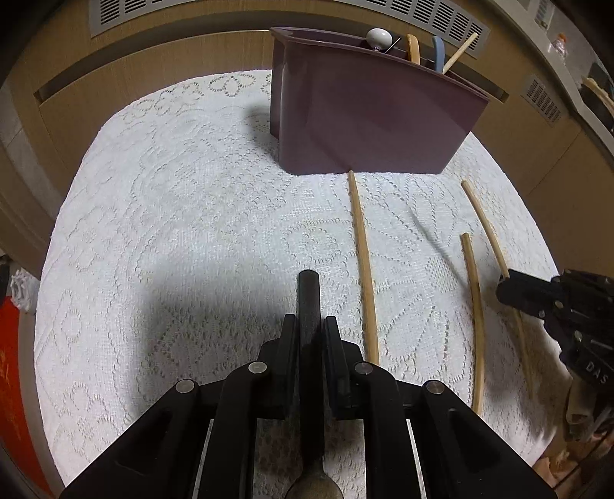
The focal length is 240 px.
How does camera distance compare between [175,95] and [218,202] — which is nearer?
[218,202]

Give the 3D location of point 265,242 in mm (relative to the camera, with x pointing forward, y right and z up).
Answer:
(143, -26, 11)

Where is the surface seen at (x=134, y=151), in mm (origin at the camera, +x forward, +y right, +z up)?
(168, -172, 107)

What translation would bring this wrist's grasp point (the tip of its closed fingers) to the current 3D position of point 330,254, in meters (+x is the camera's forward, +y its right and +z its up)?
(0.016, 0.014, 0.038)

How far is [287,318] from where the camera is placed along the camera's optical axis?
11.4 cm

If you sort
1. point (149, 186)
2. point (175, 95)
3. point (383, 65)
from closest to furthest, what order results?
point (383, 65) < point (149, 186) < point (175, 95)

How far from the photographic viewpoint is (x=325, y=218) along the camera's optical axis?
15.9 centimetres

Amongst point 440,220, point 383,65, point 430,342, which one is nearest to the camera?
point 383,65

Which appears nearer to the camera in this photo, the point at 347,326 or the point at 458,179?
the point at 347,326

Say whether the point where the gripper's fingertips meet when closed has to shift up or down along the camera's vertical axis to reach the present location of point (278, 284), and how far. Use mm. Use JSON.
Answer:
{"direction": "up", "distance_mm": 21}

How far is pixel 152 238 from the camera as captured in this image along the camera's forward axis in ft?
0.432

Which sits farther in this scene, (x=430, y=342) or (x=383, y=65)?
(x=430, y=342)

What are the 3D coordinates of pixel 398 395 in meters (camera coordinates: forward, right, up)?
(0.063, 0.029, -0.044)

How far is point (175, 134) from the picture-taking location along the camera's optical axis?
0.183 meters

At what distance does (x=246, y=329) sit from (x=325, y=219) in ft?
0.288

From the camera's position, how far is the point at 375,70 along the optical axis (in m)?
0.102

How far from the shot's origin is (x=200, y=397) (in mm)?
65

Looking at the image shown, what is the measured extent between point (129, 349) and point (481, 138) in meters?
0.679

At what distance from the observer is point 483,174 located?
0.781 ft

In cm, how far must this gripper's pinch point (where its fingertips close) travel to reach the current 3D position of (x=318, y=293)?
1.7

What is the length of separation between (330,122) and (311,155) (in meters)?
0.031

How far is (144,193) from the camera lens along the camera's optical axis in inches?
5.78

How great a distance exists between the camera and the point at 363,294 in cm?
13.6

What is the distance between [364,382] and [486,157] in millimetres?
394

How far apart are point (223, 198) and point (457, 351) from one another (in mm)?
193

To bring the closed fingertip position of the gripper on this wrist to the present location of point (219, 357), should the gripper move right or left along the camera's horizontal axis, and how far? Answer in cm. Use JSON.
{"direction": "left", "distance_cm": 4.5}

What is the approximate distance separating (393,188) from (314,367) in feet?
0.504
